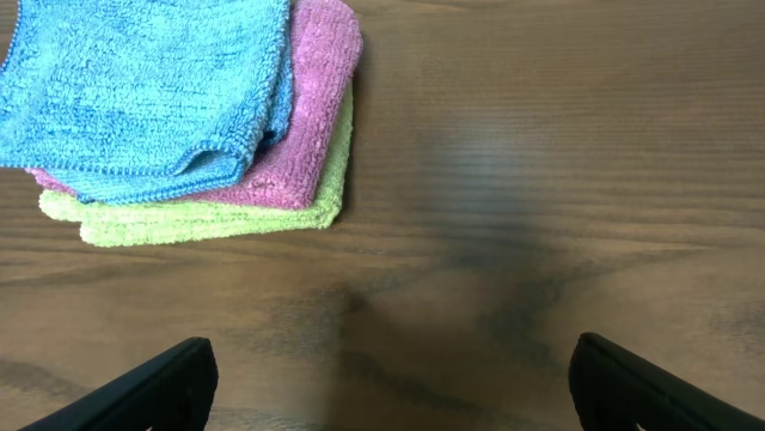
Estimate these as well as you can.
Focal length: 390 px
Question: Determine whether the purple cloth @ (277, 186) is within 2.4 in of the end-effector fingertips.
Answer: No

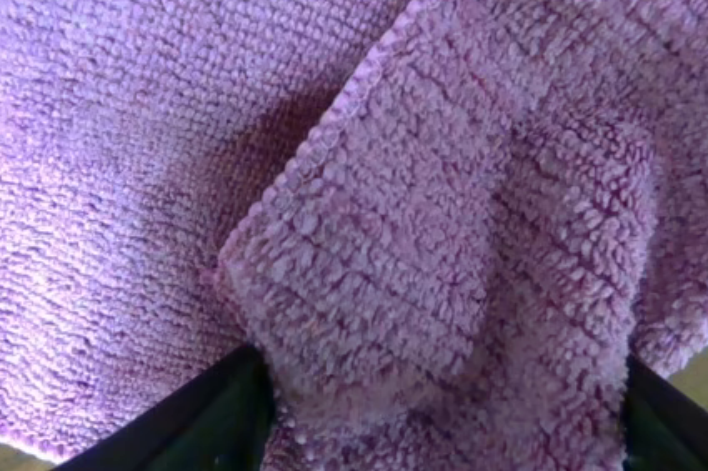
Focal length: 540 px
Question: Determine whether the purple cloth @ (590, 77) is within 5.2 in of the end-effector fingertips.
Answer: Yes

